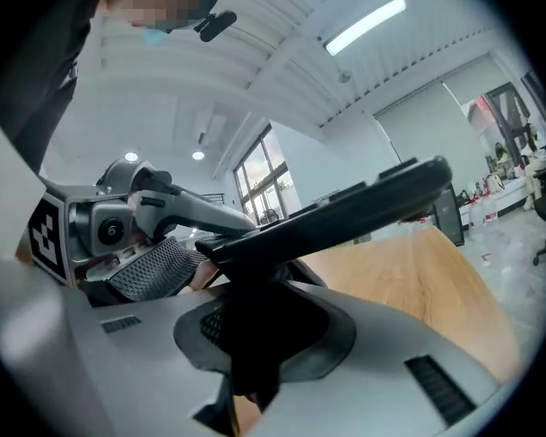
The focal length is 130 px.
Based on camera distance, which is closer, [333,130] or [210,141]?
[333,130]

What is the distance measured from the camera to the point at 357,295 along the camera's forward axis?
29.6 cm

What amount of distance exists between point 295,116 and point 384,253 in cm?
244.9

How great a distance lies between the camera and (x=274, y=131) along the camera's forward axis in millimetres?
3696

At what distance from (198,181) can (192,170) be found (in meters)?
0.680

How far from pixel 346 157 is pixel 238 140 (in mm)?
4242

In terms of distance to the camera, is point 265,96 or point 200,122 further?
point 200,122

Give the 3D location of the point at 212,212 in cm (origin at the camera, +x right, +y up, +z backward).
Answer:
(-5.4, 0.6, -11.6)

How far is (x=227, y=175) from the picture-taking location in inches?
253.90

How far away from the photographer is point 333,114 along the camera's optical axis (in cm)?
227.7

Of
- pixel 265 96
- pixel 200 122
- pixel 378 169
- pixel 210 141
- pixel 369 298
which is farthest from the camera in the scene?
pixel 210 141

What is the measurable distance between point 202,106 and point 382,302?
17.595ft

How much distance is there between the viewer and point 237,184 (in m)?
6.398

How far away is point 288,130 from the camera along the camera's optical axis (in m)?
3.349

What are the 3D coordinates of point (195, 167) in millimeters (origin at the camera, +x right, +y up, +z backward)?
(-3910, 2600, -6054)

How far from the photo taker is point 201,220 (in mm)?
113

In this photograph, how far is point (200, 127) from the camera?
13.237 feet

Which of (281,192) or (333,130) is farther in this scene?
(281,192)

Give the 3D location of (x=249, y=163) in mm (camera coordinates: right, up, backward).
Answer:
(-985, 2335, -5476)

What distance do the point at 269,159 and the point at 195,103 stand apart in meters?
3.055

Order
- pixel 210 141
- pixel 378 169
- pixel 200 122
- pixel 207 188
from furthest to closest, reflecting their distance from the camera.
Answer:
pixel 207 188 > pixel 210 141 > pixel 200 122 > pixel 378 169

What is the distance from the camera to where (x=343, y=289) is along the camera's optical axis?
35.4cm

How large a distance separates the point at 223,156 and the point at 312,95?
4776 mm
